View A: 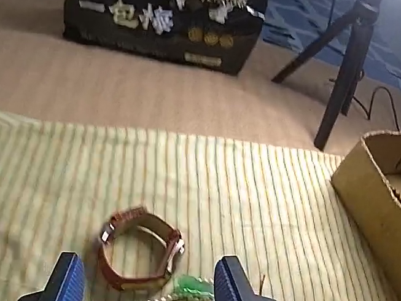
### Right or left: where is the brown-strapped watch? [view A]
left

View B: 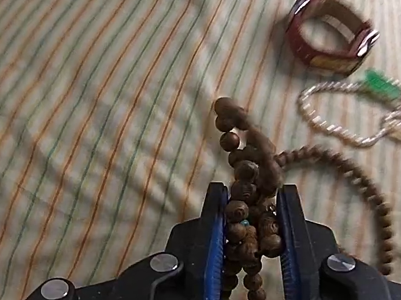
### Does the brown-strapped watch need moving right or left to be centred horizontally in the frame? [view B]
left

